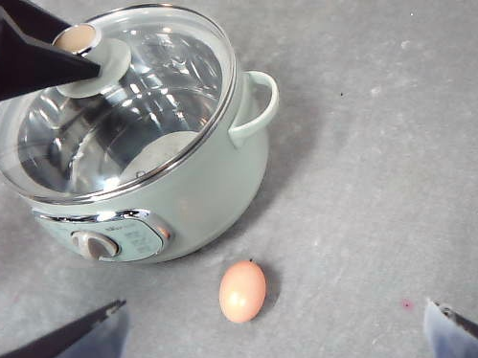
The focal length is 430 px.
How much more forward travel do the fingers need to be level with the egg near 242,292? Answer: 22.3 cm along the approach axis.
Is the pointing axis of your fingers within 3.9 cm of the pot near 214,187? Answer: no
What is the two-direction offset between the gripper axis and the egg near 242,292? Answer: The gripper should go 3.9 cm to the left and 12.0 cm down.
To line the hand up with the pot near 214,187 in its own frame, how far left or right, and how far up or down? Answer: Aligning the claw with the pot near 214,187 in the gripper's frame takes 6.4 cm to the left and 3.1 cm down.
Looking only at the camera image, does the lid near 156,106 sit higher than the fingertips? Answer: Yes.
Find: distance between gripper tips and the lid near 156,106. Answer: The gap is 41.0 cm.
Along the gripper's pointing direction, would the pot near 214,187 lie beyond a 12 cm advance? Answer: yes
